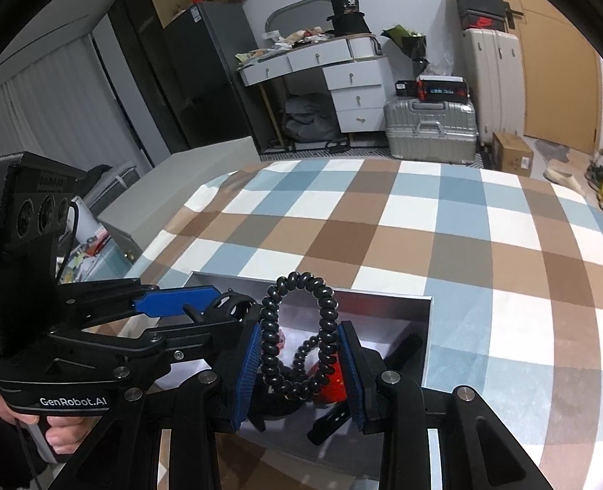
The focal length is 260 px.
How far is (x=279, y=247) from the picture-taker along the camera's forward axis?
29.6 centimetres

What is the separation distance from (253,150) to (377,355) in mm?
579

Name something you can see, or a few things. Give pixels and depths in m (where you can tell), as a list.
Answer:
- box (392, 305): 0.138 m
- black spiral hair tie (299, 338)

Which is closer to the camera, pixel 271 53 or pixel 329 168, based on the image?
pixel 329 168

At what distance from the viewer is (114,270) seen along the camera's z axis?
72.7 cm

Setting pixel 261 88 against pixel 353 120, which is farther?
pixel 261 88

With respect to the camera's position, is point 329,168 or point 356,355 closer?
point 356,355

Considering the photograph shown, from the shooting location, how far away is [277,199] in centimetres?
38.7

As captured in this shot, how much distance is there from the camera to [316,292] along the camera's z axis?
0.392 ft

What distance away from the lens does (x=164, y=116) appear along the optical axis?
7.057 ft

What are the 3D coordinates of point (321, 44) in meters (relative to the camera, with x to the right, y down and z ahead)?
(0.117, -1.174, 1.148)

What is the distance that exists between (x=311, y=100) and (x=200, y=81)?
919mm

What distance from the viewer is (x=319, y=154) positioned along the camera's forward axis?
162.3cm

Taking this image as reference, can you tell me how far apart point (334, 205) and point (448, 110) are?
3.475 ft

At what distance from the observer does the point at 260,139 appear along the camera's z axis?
192.5 centimetres

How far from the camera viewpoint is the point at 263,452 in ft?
0.44

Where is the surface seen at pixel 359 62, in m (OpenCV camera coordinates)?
(0.328, -1.054, 1.166)

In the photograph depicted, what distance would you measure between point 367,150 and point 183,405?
1.62 metres
